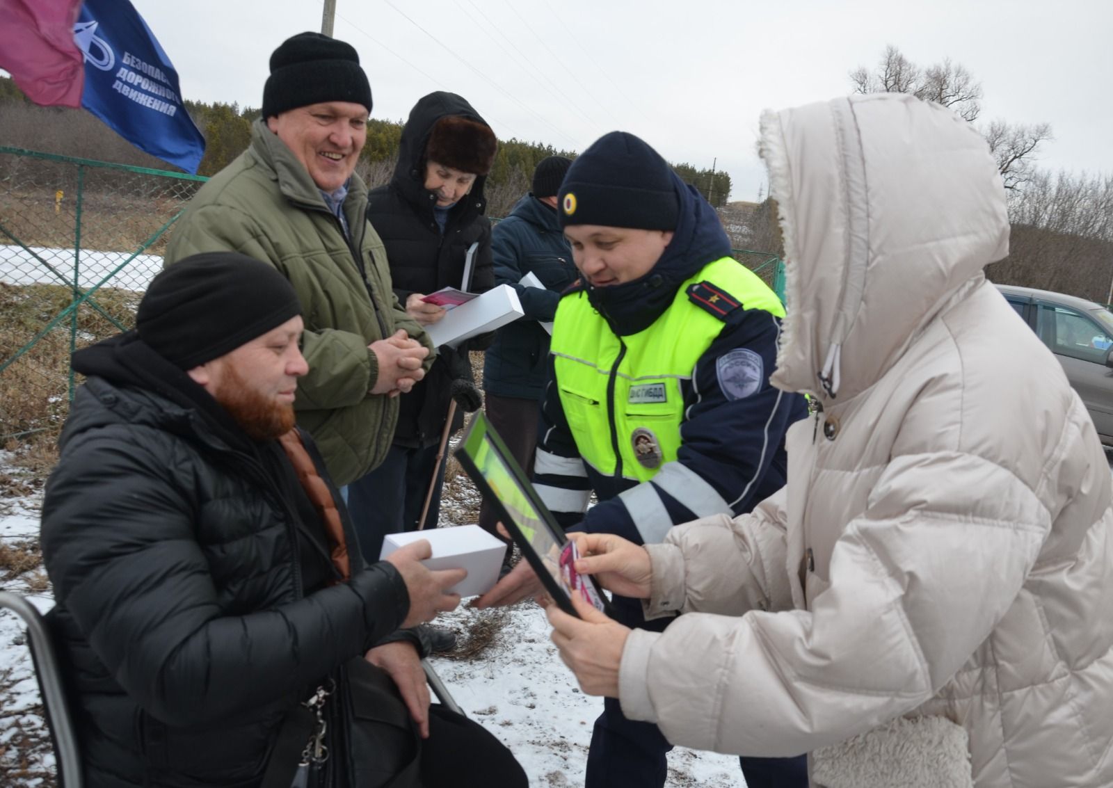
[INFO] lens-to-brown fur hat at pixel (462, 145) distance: 285 centimeters
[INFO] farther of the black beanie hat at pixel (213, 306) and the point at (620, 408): The point at (620, 408)
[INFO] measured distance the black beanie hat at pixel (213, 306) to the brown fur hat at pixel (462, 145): 129 centimeters
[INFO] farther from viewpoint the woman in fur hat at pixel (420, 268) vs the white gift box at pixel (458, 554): The woman in fur hat
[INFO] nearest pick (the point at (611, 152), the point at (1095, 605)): The point at (1095, 605)
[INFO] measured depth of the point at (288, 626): 162 centimeters
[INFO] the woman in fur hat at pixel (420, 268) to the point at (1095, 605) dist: 188 centimeters
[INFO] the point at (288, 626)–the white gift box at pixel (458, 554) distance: 30 centimeters
